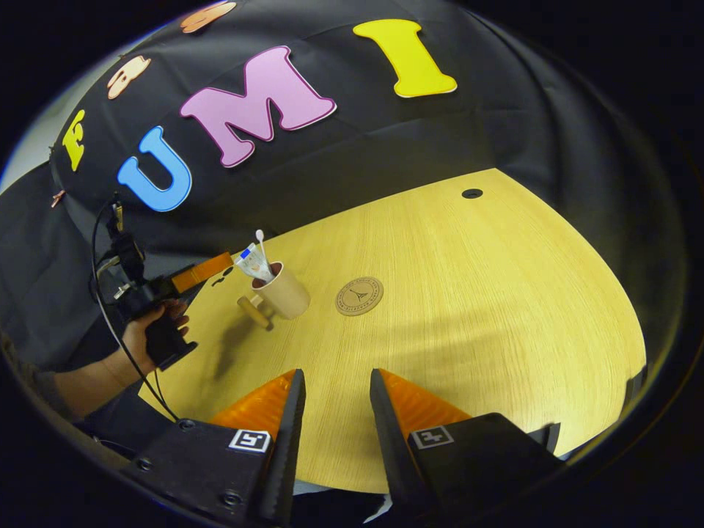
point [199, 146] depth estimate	19.5 inches
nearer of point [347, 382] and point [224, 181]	point [347, 382]
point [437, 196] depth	21.9 inches
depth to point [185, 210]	26.5 inches
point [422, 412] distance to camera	3.5 inches
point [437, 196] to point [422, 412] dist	22.6 inches
